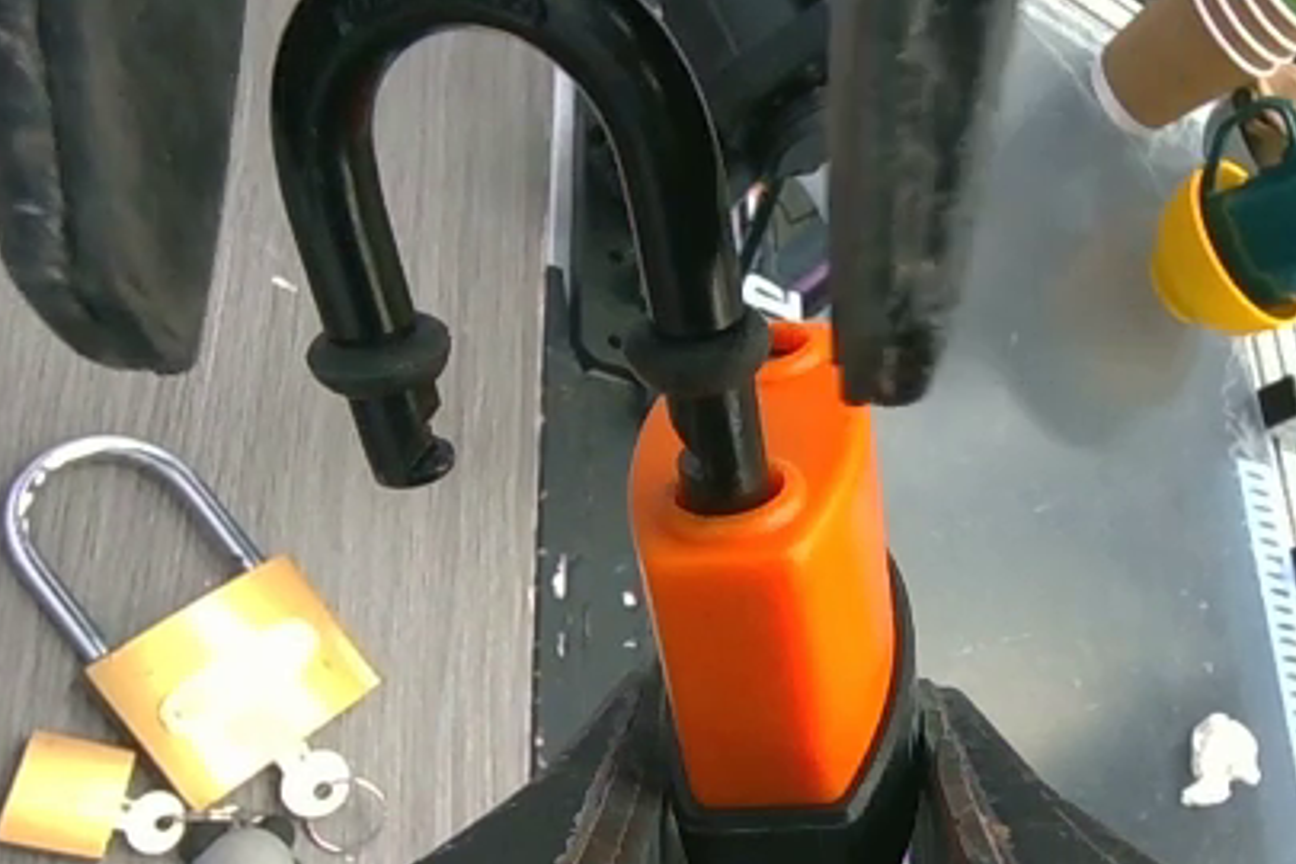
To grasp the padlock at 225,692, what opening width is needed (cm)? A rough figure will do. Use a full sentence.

The physical width of the padlock at 225,692 comes out to 6 centimetres.

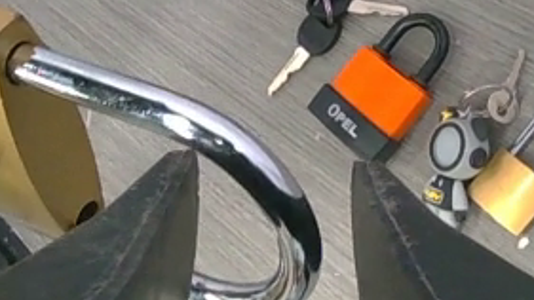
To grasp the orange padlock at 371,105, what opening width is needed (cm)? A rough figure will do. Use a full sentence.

The physical width of the orange padlock at 371,105 comes out to 4 centimetres.

